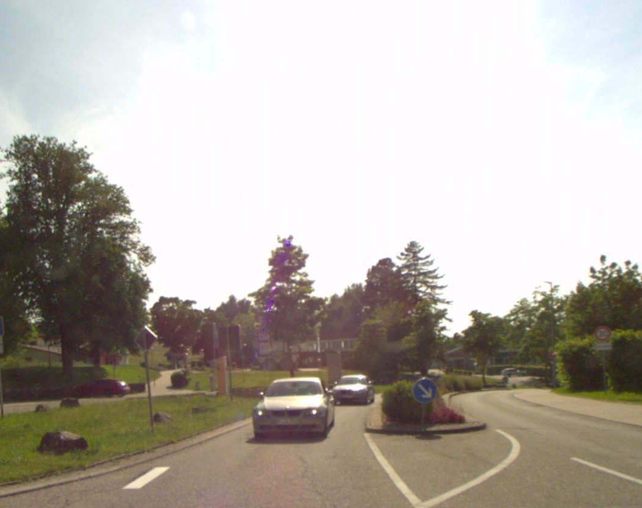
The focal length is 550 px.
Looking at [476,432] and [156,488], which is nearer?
[156,488]

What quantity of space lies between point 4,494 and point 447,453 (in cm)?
768

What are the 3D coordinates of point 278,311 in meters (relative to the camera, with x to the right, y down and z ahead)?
(-3.03, 3.78, 36.48)

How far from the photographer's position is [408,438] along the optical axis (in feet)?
40.9

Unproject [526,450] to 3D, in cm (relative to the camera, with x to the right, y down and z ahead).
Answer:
(386, 375, 1058)

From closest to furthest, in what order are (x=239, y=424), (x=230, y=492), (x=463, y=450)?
(x=230, y=492), (x=463, y=450), (x=239, y=424)

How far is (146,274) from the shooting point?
164ft

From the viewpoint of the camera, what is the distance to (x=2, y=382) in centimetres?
3479

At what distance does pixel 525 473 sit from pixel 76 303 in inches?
1498

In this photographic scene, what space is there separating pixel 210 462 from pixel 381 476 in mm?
3355

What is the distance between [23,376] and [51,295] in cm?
653

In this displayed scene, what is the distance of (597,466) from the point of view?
8.89 m

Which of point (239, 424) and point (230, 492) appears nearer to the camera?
point (230, 492)

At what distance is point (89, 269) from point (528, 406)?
3360 centimetres

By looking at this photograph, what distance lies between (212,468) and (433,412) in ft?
21.6

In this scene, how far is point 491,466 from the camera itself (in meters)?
8.90

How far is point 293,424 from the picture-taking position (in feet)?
42.2

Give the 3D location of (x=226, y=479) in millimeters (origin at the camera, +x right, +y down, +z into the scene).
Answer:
(-1499, 3493, 8075)

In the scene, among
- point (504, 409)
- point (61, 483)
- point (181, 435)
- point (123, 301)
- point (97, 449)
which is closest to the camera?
point (61, 483)

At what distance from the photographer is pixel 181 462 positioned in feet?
31.7

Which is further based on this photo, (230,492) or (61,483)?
(61,483)

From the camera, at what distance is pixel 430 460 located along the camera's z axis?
31.6 ft

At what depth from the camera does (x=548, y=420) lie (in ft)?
54.2
